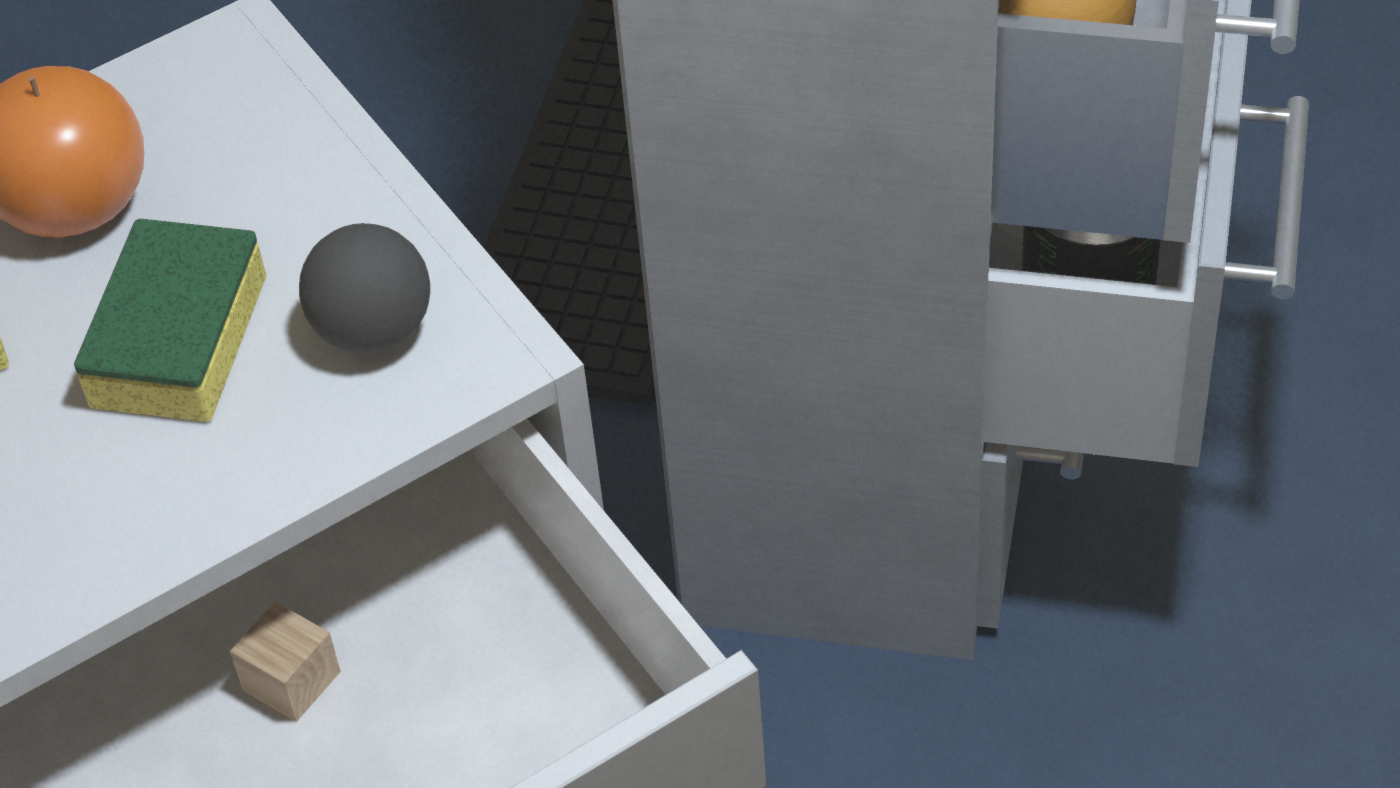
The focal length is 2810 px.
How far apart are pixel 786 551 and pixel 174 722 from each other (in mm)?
369

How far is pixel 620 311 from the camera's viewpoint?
1673mm

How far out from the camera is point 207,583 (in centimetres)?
117.0

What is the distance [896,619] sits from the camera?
1.508 metres

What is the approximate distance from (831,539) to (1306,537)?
287 mm

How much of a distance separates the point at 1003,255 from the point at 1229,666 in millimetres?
256

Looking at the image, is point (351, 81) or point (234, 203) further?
point (351, 81)

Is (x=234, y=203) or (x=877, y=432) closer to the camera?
(x=234, y=203)

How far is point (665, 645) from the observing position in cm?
120.1

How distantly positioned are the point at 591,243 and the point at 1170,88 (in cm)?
58.8

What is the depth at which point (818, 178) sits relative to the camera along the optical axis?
125.0 cm

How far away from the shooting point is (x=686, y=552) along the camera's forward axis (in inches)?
58.91

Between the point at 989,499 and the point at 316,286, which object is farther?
the point at 989,499

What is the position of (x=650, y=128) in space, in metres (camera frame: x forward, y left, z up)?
(1.246, 0.022, 0.118)

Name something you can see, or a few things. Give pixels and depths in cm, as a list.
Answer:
- sponge [171,320]: 121.1 cm
- cube [285,661]: 122.4 cm

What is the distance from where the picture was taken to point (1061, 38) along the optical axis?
46.44 inches

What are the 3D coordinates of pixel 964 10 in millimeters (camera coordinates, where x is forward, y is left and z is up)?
(1155, -109, 158)

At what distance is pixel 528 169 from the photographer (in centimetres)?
175.1
